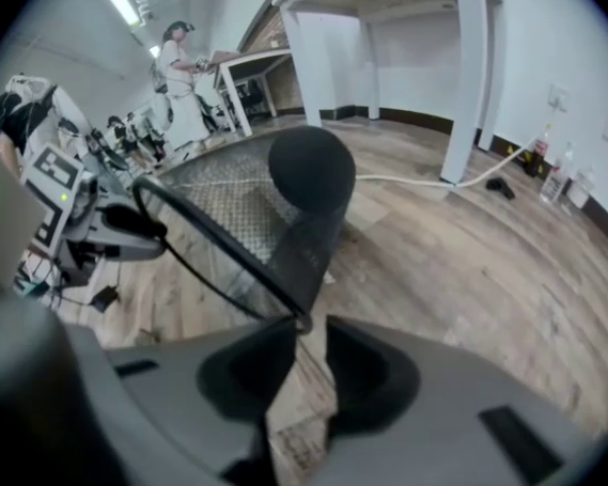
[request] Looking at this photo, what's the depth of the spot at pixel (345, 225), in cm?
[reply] 32.9
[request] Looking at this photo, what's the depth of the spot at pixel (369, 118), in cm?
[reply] 95.5
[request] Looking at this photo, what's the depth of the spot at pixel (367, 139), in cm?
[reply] 65.7
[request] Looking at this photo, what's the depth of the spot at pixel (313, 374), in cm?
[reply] 17.5
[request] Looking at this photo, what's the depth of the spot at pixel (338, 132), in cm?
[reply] 80.2
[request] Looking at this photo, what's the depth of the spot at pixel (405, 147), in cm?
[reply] 53.0
